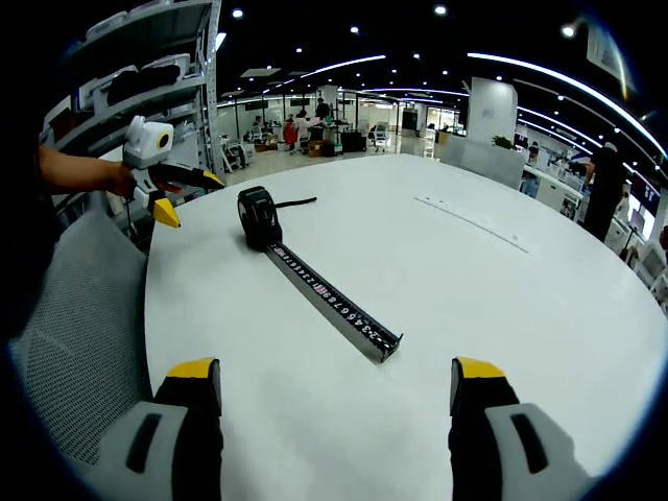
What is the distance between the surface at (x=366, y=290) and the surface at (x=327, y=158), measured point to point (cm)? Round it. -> 463 cm
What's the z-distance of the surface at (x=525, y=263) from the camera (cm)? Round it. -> 29 cm
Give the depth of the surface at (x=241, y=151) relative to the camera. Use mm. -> 3852 mm
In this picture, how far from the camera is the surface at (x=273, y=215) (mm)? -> 309 mm
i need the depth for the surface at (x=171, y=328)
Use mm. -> 198 mm
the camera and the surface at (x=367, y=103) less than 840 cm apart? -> Yep
